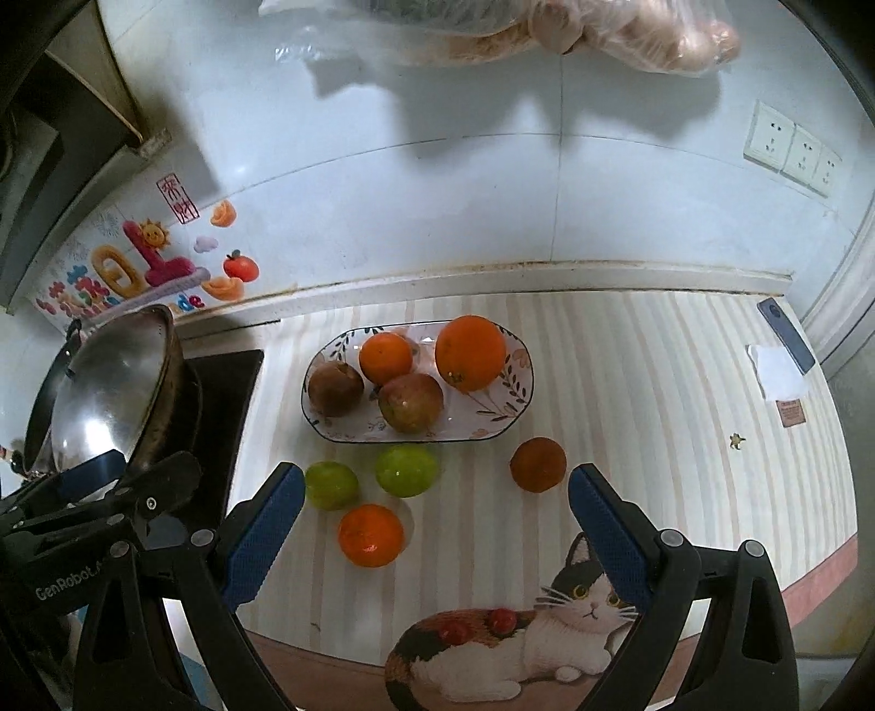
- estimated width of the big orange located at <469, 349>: 7.8 centimeters
